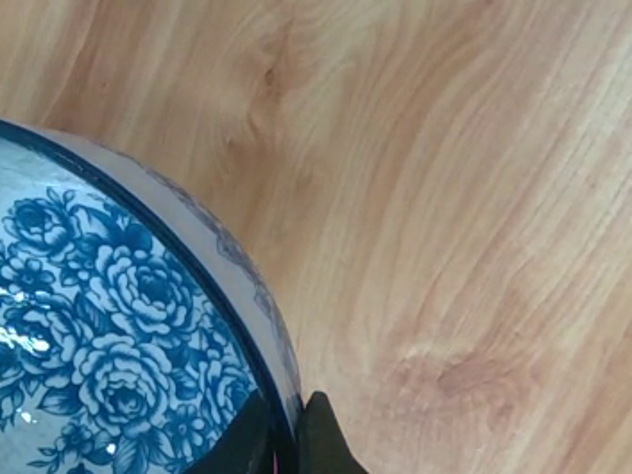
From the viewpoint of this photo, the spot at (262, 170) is 23.0 cm away.
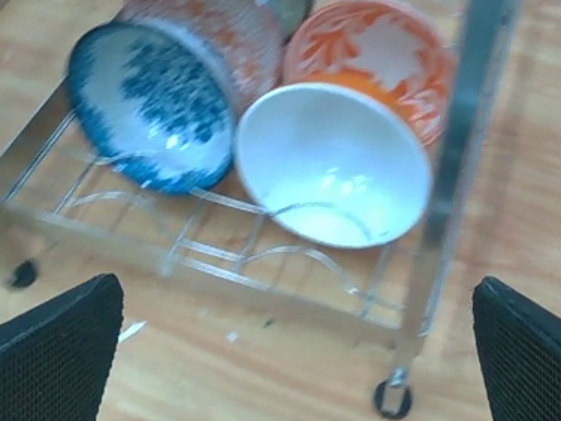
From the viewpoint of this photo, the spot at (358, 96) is 33.4 cm away.
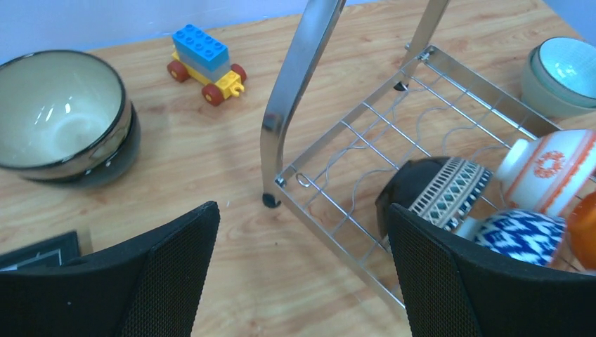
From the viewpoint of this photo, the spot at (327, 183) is 36.8 cm away.
